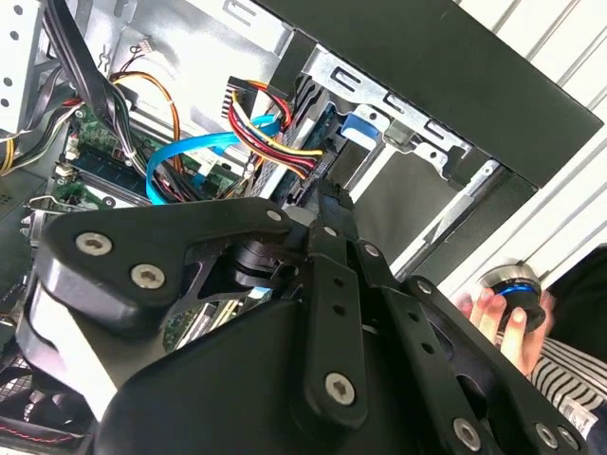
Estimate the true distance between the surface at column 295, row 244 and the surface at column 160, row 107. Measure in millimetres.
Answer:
254 millimeters
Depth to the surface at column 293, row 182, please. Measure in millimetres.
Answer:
198 millimeters
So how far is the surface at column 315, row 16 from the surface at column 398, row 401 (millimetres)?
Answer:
125 millimeters
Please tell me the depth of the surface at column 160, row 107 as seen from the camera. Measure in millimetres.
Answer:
316 millimeters
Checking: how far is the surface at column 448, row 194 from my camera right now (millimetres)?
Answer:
213 millimeters
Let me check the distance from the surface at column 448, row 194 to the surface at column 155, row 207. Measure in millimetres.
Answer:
172 millimeters
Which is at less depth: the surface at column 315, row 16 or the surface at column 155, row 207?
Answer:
the surface at column 155, row 207
